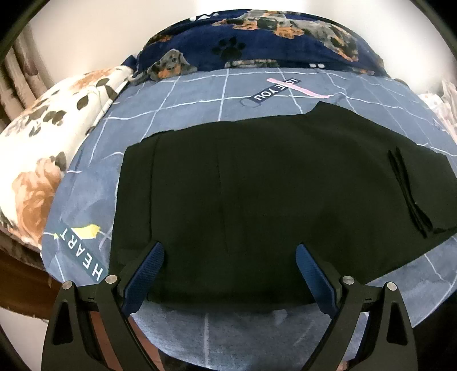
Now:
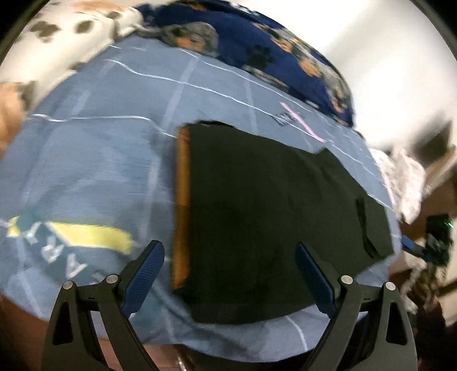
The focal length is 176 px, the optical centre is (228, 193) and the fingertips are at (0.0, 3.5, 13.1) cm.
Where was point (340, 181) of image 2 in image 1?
[350, 134]
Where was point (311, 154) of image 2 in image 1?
[293, 116]
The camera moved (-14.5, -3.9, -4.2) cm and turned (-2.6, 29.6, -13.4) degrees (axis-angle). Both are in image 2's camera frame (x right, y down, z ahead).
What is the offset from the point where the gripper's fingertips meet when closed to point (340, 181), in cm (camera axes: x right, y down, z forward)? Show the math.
In image 1: (350, 134)
Lens distortion: significant, but it mostly cancels in the depth
With the camera's turn undone = (350, 134) rotated by (2.6, -29.6, 13.4) degrees = (254, 152)
Disparity in x = 254 − 340 = -86 px
Pixels from centre = 254 − 228 = 26 px
Depth = (focal length × move right − pixels from centre × move ahead) / disparity = (176 × (-14.5) − 26 × (-4.2)) / (-86) = (-2552 − (-109.2)) / (-86) = -2442.8 / (-86) = 28.4 cm
Right of the camera ≈ 21.1 cm
Down from the camera ≈ -2.2 cm
Offset = (right, down, depth) − fingertips = (21.1, -2.2, 28.4) − (0.0, 3.5, 13.1) = (21.1, -5.7, 15.3) cm
If I closed now, would that point be between the fingertips? no
